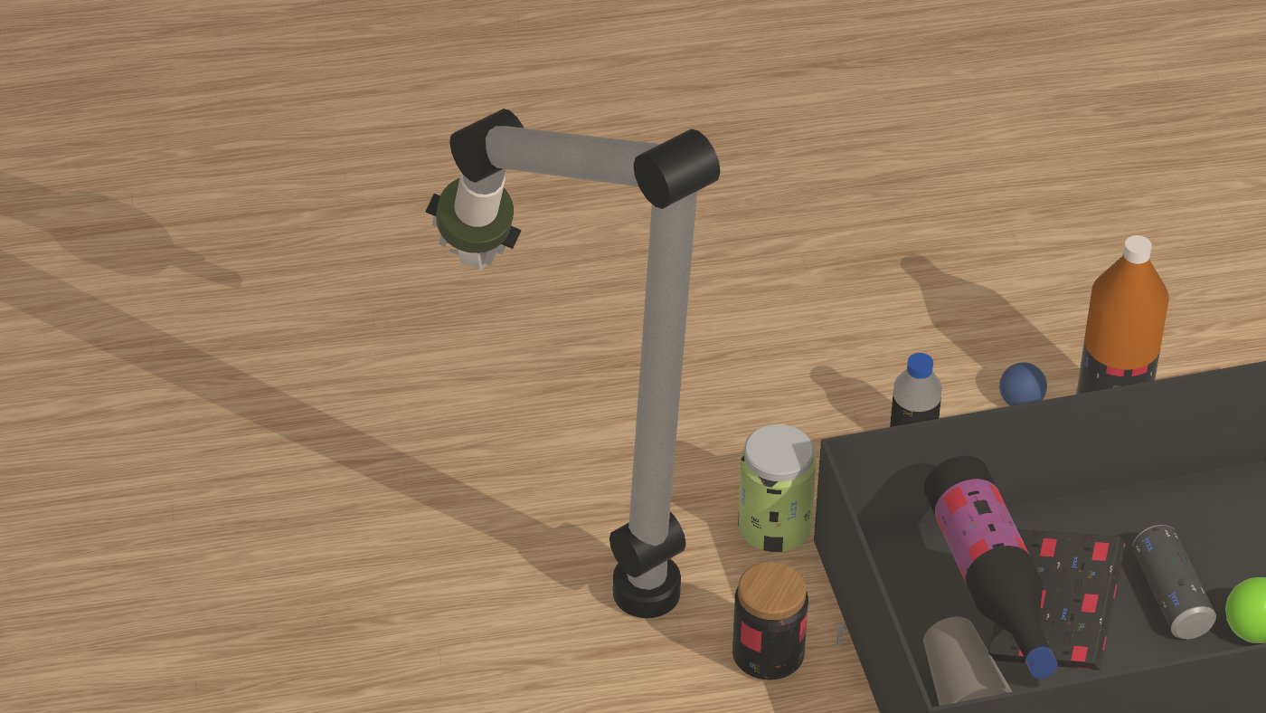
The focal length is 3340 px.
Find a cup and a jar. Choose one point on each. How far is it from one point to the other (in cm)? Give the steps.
Cup: pixel (961, 662), depth: about 362.6 cm
Jar: pixel (777, 488), depth: about 375.8 cm
Offset in the image plane: about 26.8 cm
Depth offset = 375.8 - 362.6 = 13.2 cm
Straight-line distance = sqrt(offset in the image plane^2 + depth offset^2) = sqrt(26.8^2 + 13.2^2) = 29.9 cm
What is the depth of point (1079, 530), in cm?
386.7
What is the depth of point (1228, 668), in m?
3.539
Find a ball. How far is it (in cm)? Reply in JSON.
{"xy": [1023, 384], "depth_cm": 396.8}
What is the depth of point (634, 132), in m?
4.355
